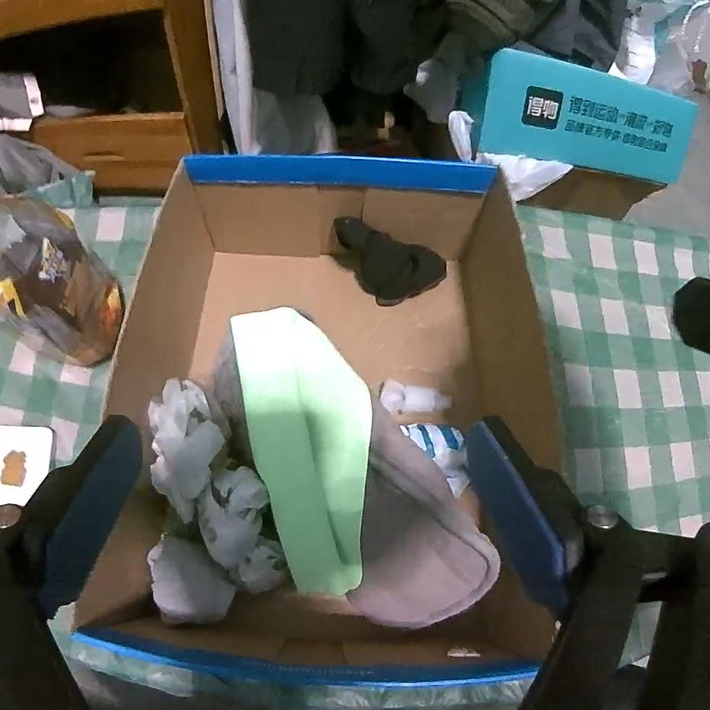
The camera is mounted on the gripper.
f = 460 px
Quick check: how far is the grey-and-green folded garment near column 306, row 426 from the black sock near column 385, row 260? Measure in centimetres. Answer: about 14.6 cm
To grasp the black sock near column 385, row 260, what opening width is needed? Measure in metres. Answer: about 0.047 m
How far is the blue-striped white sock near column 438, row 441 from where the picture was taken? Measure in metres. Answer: about 0.256 m
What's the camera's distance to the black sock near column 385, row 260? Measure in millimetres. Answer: about 335 mm
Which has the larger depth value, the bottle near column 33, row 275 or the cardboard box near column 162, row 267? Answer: the cardboard box
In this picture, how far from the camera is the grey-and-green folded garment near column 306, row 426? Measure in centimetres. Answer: about 24.0 cm
